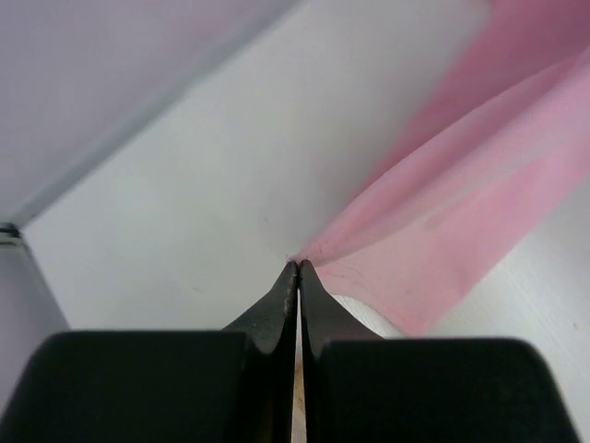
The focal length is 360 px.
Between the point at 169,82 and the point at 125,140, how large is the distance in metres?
0.12

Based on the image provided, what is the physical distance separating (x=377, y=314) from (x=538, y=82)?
32.3 cm

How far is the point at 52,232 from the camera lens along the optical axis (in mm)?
551

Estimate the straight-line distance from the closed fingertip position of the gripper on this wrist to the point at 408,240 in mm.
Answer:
306

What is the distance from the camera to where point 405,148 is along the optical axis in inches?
17.25

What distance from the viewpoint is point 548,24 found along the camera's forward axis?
1.347 ft

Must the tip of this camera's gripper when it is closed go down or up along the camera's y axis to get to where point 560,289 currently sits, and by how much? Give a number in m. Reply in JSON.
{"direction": "down", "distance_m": 0.054}

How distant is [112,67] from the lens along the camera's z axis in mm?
410

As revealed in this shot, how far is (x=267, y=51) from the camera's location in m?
0.50

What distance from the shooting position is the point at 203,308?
48.0cm

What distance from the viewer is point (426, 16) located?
45.3cm

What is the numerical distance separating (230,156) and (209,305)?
203 millimetres

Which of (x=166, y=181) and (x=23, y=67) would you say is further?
(x=166, y=181)

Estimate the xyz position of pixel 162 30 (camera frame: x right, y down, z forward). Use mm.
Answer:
(-155, -217, 404)

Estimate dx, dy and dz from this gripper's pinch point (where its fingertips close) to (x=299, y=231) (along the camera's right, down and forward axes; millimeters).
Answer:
(0, -8, 311)

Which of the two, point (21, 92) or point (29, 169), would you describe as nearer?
point (21, 92)

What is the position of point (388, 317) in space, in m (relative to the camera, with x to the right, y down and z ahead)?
(0.105, 0.112, 0.428)

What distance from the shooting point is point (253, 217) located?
476 mm

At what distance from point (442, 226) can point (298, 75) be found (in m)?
0.27

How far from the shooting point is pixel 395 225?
42.6cm

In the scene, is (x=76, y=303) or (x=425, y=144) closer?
(x=425, y=144)

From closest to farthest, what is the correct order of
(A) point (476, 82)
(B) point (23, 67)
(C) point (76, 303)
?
(B) point (23, 67) < (A) point (476, 82) < (C) point (76, 303)

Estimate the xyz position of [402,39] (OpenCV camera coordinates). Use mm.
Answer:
(130, -234, 456)

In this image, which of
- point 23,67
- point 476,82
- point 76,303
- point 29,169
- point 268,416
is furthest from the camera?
point 76,303

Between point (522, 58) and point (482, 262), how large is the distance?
0.24 meters

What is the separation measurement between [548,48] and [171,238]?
522mm

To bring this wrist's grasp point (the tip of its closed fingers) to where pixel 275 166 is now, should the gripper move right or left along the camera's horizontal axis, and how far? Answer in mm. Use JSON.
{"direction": "left", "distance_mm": 31}
